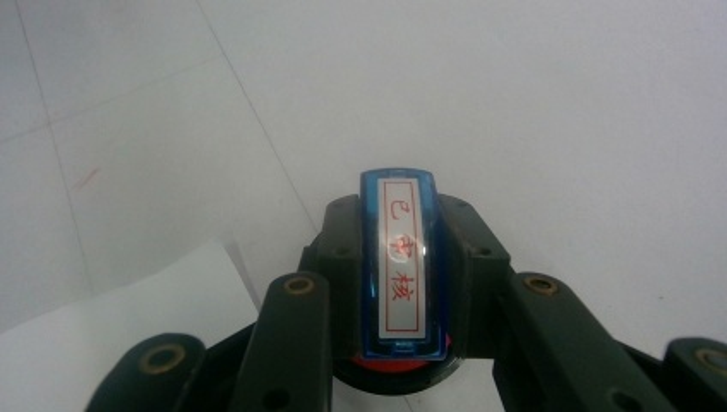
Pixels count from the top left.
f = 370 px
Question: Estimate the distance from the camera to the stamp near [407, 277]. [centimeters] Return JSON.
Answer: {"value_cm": 9}

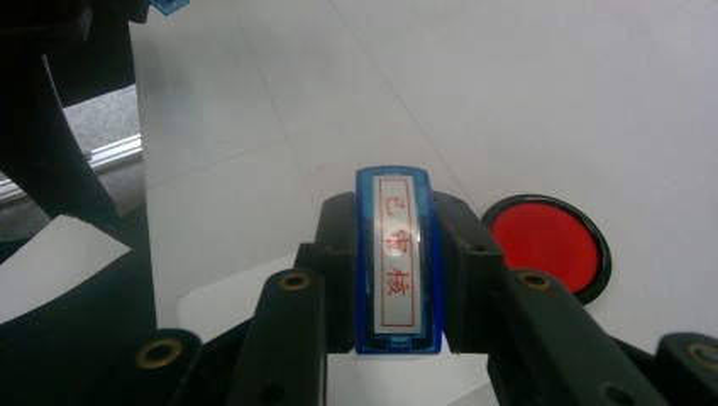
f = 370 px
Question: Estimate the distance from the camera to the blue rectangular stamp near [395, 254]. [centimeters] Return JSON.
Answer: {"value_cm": 9}

